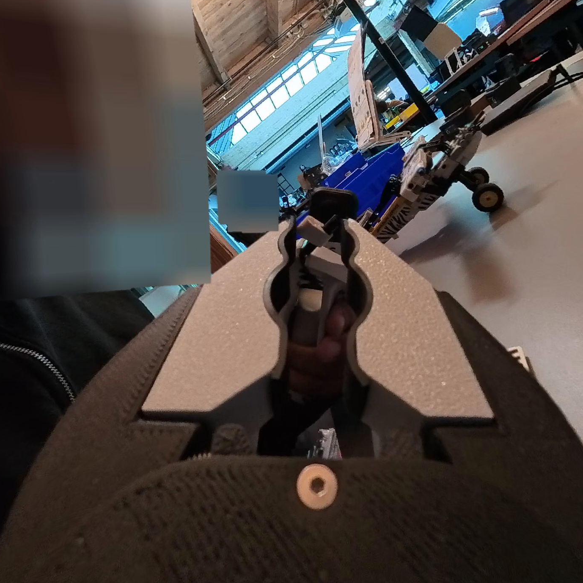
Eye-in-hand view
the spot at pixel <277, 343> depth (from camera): 0.08 meters
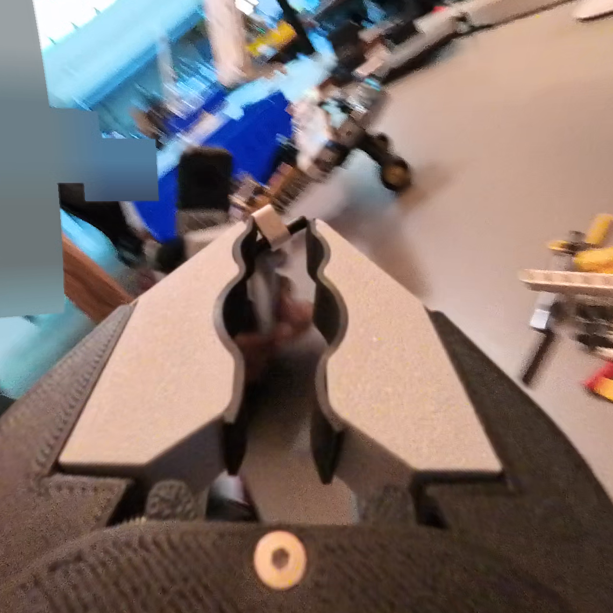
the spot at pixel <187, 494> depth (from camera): 0.06 meters
